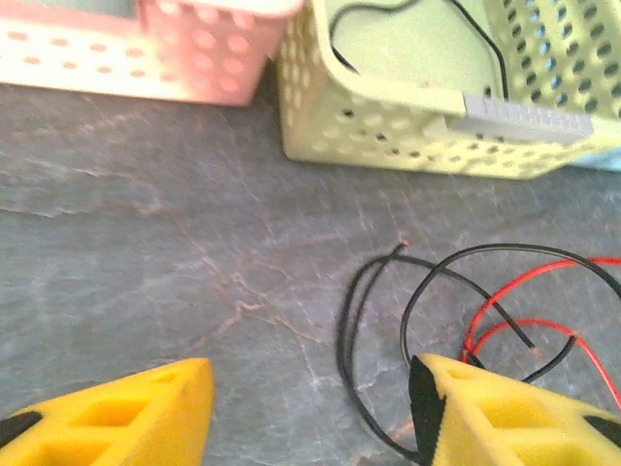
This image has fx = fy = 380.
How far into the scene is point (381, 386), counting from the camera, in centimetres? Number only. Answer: 20.0
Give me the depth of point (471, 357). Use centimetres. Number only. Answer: 21.8
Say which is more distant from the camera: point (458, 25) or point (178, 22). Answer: point (458, 25)
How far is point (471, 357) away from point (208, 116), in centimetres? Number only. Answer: 20.4
